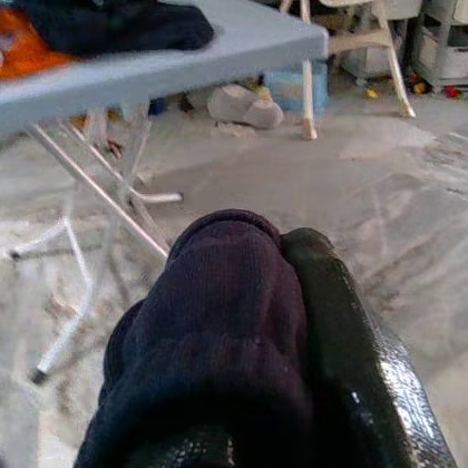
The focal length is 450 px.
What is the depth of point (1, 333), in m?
1.153
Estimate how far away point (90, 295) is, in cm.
107.2
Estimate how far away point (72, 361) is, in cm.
108.3
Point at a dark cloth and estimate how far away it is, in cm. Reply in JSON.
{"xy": [89, 10], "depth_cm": 65.9}
